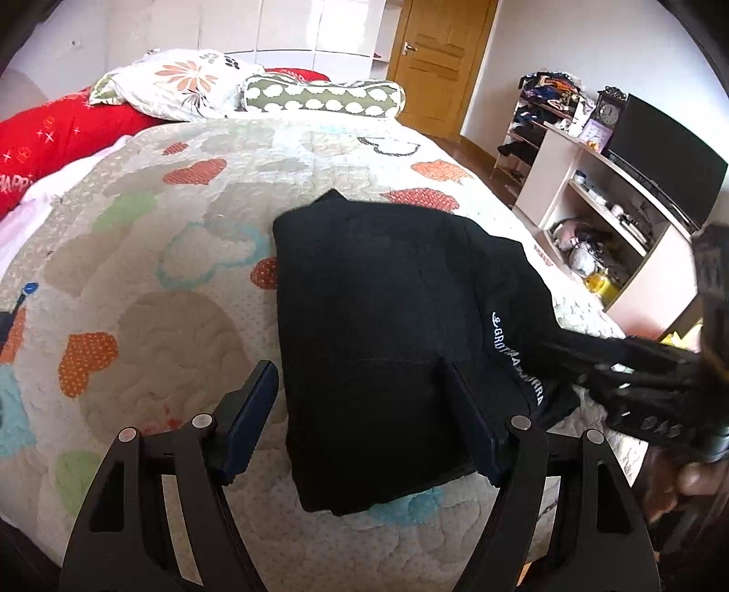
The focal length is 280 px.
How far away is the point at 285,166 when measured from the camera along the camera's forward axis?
33.5 cm

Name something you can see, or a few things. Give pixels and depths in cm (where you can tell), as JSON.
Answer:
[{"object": "wooden door", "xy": [433, 59]}, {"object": "TV", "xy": [660, 154]}, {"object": "quilted bedspread", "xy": [136, 283], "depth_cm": 16.9}, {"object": "red cushion", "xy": [59, 132]}]

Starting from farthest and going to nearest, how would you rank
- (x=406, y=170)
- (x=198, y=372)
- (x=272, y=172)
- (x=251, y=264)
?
(x=406, y=170)
(x=272, y=172)
(x=251, y=264)
(x=198, y=372)

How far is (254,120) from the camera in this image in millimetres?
456

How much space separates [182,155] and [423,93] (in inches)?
113.90

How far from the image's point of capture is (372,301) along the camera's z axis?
5.58 inches

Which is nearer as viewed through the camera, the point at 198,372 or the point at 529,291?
the point at 198,372

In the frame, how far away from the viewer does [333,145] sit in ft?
1.33

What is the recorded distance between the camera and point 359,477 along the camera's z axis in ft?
0.30

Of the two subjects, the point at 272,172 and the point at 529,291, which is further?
the point at 272,172

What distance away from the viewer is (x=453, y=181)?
1.205 ft

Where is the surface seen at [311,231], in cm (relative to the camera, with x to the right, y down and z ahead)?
(-3.3, -4.5, 18.4)

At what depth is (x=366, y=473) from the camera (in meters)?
0.09

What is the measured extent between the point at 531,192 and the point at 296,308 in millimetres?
1767

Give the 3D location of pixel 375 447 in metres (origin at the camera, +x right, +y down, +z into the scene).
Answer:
(0.006, 0.059, 0.099)

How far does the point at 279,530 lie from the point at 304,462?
4.4 centimetres

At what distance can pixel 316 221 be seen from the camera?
7.55 inches

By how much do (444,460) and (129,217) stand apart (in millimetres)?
355
